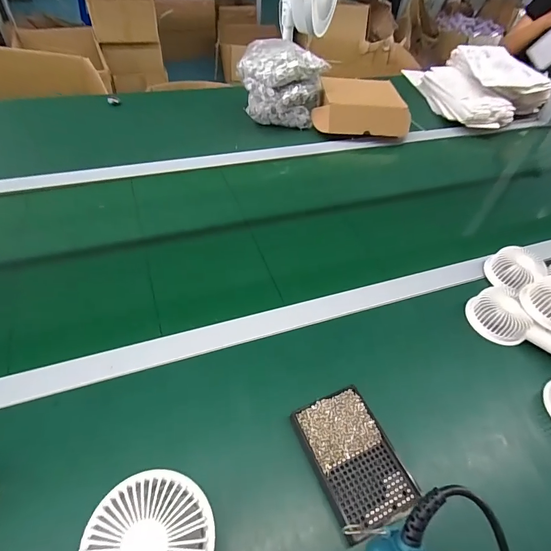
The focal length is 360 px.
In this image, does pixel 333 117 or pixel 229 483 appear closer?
pixel 229 483

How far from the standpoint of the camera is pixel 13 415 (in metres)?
0.40

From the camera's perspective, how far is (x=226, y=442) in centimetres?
40.0

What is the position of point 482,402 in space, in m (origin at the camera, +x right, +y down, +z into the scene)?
(0.271, 0.167, 0.473)

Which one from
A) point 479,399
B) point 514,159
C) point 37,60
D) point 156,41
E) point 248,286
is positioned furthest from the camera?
point 156,41

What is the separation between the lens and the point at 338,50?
6.467 ft

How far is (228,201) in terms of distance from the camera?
0.75m

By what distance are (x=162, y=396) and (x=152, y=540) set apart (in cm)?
18.7

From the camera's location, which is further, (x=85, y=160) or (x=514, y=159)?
(x=514, y=159)

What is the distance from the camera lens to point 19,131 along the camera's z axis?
0.89m

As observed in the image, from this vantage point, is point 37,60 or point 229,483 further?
point 37,60

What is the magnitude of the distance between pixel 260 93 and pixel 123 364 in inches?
28.27

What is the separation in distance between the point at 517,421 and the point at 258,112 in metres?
0.83

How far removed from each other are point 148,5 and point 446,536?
2628 mm

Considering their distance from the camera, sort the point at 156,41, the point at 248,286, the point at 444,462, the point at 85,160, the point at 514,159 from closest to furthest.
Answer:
1. the point at 444,462
2. the point at 248,286
3. the point at 85,160
4. the point at 514,159
5. the point at 156,41

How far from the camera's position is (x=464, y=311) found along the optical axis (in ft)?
1.86

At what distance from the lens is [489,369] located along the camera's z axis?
0.51 metres

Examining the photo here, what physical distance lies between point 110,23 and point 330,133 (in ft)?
6.19

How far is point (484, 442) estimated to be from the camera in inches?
17.21

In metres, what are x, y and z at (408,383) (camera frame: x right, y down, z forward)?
(0.177, 0.143, 0.479)

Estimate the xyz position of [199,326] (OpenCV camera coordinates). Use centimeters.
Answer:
(-11.0, 7.4, 52.5)

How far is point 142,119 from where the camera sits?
3.312ft

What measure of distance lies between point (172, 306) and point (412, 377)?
354mm
